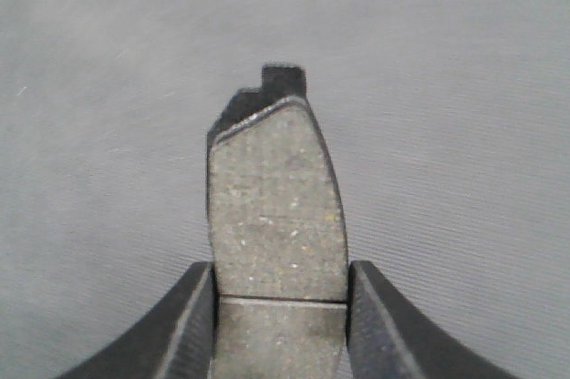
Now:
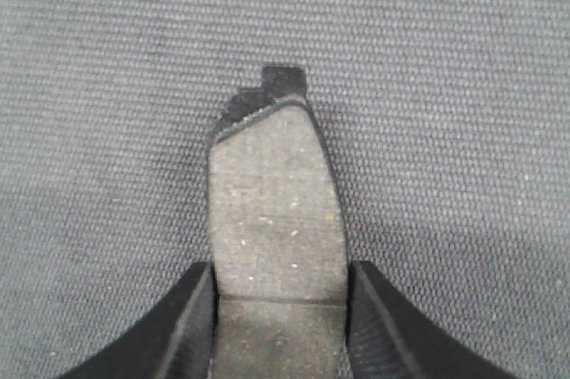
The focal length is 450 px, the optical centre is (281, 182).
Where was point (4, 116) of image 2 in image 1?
[182, 126]
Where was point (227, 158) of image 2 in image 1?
moved
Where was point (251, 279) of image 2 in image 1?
moved
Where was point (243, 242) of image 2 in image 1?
moved
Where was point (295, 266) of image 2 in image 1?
moved
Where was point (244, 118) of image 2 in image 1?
moved
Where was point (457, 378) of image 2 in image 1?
on the gripper
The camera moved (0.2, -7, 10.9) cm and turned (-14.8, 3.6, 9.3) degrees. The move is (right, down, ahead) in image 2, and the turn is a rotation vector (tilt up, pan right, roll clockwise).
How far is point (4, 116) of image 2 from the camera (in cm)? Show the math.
In image 1: (182, 126)
Lens distortion: small
With the camera's turn undone = (182, 126) rotated by (14.8, -3.6, -9.3) degrees = (126, 21)
Shift in x = 126 - 4 = 122 px
Pixels from centre = 126 - 281 = -155 px
Depth = (focal length * move right - pixels from centre * move ahead) / shift = (450 * 0.2 - (-155) * 10.9) / 122 = (90 - (-1689.5)) / 122 = 1779.5 / 122 = 14.6 cm
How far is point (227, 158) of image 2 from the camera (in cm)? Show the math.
In image 1: it moved, so can't triangulate
Estimated depth ≈ 10.6 cm
